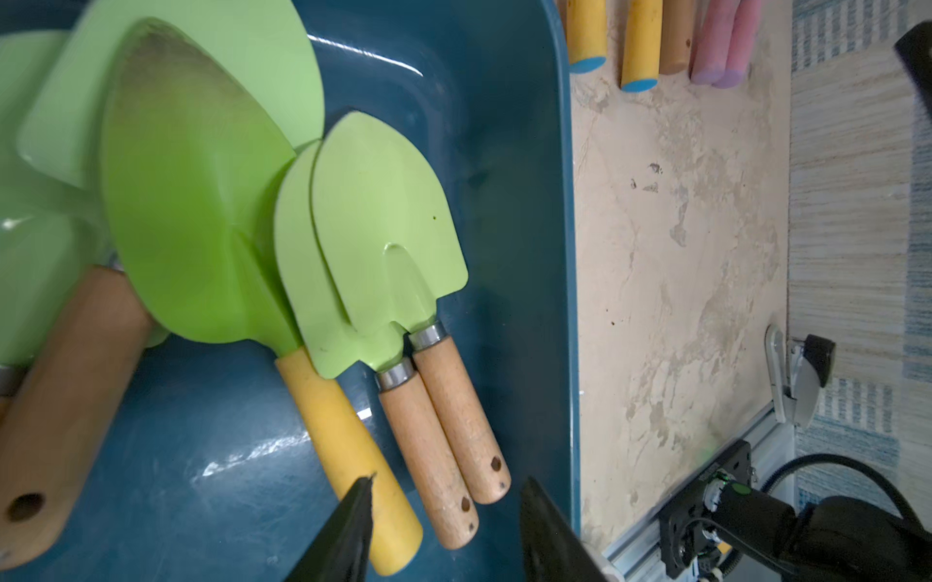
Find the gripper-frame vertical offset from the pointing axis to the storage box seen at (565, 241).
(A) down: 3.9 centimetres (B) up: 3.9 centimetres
B

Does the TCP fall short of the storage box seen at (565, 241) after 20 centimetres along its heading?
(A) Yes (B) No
B

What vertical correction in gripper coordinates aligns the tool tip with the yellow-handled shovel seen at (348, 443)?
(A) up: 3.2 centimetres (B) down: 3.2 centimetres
B

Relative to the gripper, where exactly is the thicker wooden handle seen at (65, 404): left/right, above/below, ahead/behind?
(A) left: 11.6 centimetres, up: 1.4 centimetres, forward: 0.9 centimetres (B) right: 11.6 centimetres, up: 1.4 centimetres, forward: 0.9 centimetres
A

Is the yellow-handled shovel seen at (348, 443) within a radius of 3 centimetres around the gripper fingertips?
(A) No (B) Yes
A

